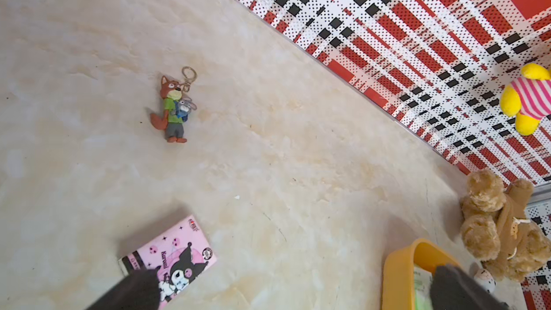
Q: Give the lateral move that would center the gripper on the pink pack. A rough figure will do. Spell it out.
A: Eleven centimetres left.
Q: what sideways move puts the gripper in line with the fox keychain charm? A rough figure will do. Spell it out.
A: Fourteen centimetres left.
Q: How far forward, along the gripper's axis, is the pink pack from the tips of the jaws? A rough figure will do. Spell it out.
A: Fourteen centimetres.
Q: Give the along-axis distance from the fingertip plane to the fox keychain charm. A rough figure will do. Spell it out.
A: Twenty-seven centimetres.
